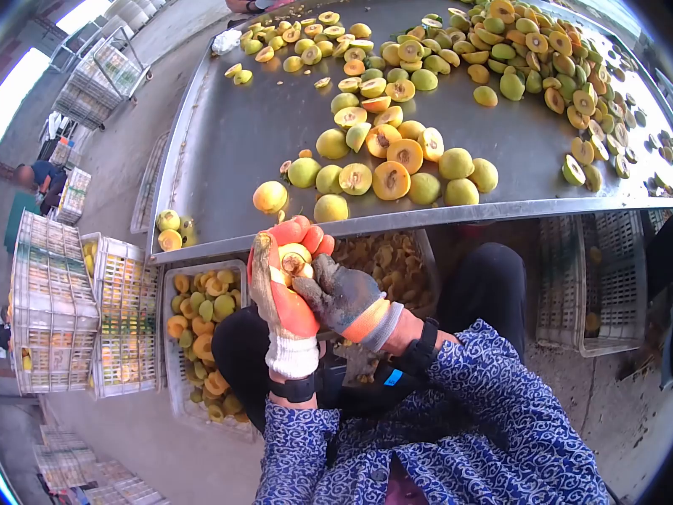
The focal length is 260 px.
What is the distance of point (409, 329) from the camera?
0.973 feet

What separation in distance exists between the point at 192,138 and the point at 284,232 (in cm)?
61.3

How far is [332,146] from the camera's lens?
48.0 centimetres

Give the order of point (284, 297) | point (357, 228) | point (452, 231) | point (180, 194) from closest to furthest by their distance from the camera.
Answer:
1. point (284, 297)
2. point (357, 228)
3. point (180, 194)
4. point (452, 231)

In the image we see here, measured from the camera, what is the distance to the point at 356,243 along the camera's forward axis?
725 mm

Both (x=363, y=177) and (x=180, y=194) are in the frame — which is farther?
(x=180, y=194)

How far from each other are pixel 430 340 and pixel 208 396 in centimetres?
72.5

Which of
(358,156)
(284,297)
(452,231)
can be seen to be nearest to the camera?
(284,297)

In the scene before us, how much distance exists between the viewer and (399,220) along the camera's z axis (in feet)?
1.281

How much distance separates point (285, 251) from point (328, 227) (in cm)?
12.0

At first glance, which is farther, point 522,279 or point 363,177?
point 363,177

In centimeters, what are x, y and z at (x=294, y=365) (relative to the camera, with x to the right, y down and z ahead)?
(-5.0, 13.8, 29.2)

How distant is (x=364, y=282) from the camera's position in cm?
31.8

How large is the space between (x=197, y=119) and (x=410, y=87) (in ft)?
2.115

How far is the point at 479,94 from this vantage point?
432 millimetres

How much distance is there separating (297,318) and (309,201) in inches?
10.80

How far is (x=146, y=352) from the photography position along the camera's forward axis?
653 mm

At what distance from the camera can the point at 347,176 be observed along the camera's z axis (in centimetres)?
45.3

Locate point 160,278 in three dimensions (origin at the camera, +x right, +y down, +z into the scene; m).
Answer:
(-0.593, 0.084, 0.728)

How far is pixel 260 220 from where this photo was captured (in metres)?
0.533

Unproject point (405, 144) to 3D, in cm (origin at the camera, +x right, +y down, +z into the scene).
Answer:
(12.5, -19.4, 42.5)

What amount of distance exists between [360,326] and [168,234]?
51.2 centimetres

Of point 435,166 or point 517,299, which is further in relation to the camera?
point 435,166
